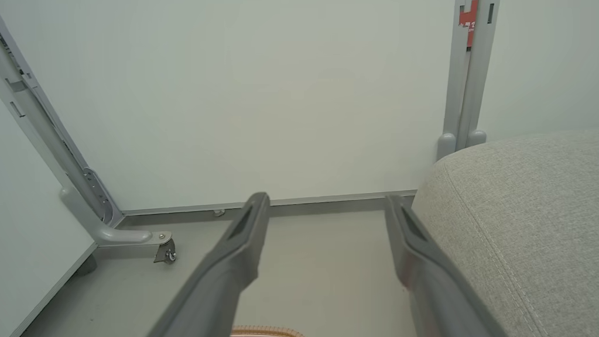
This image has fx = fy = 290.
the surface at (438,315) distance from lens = 0.060m
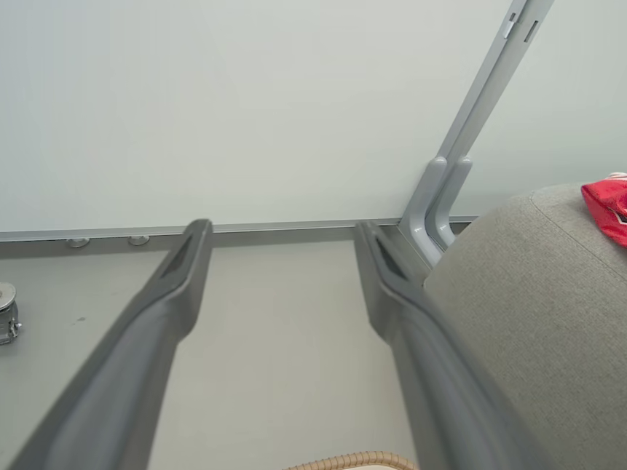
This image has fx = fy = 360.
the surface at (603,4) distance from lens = 0.621m
